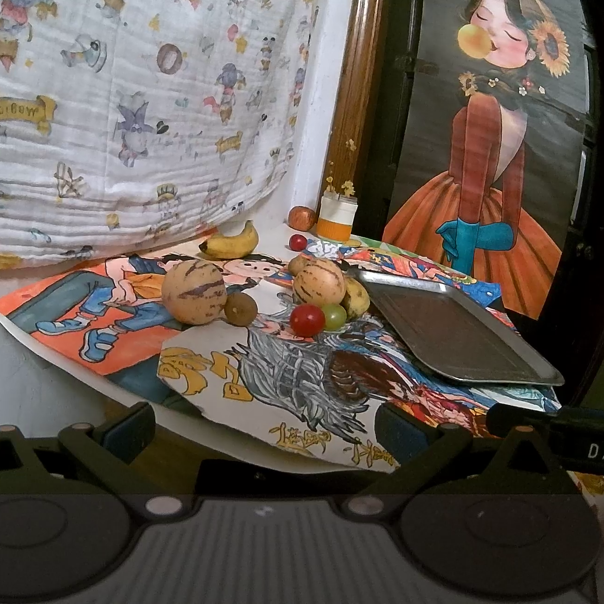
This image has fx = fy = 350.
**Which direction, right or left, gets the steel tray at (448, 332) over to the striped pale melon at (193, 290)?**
Left

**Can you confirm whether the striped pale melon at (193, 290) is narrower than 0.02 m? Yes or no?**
No

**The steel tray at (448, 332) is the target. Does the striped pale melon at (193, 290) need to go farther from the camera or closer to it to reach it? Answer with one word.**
Farther

